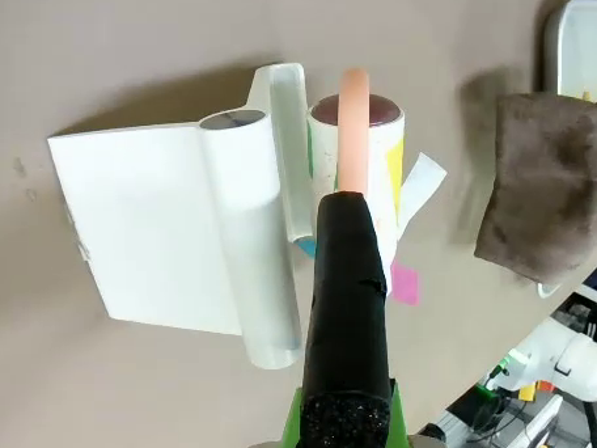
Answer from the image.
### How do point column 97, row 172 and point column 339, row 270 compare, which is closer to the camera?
point column 339, row 270

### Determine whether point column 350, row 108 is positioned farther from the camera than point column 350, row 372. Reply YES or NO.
YES

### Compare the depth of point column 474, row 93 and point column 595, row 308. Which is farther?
point column 595, row 308

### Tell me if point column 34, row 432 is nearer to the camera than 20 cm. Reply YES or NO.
NO

